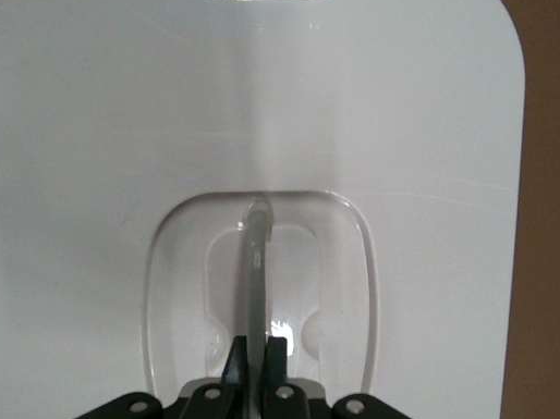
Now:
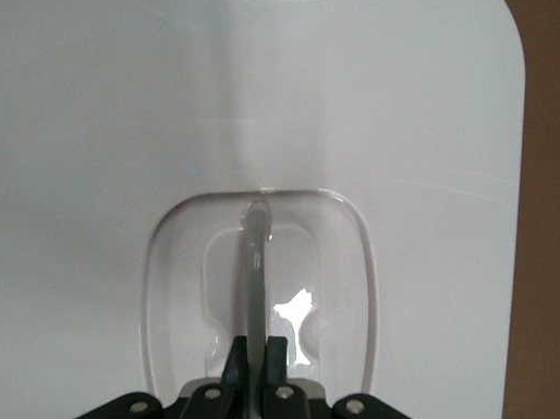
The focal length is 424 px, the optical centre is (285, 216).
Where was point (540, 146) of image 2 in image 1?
[541, 151]
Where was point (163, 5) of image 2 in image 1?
[172, 6]
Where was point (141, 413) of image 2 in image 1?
on the gripper
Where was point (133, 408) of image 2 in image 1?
on the gripper
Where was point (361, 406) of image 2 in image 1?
on the gripper
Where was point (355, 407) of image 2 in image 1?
on the gripper
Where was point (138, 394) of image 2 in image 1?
on the gripper
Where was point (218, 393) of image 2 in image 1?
on the gripper
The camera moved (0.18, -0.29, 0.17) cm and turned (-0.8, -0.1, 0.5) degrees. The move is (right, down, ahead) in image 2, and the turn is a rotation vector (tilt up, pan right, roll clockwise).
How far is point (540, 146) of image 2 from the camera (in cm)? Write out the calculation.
In image 1: (541, 151)
Lens distortion: small
With the camera's turn undone = (541, 151) rotated by (0.8, 0.1, -0.5) degrees = (542, 143)
Disparity in y = 143 - 146 = -3 px, too small to triangulate
Depth by eye: about 35.1 cm
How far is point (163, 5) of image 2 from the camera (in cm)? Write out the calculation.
In image 1: (172, 6)
Lens distortion: small
With the camera's turn undone = (172, 6) rotated by (0.8, 0.1, -0.5) degrees = (170, 0)
Disparity in x = 170 - 163 = 7 px, too small to triangulate
Depth by eye: about 15.3 cm
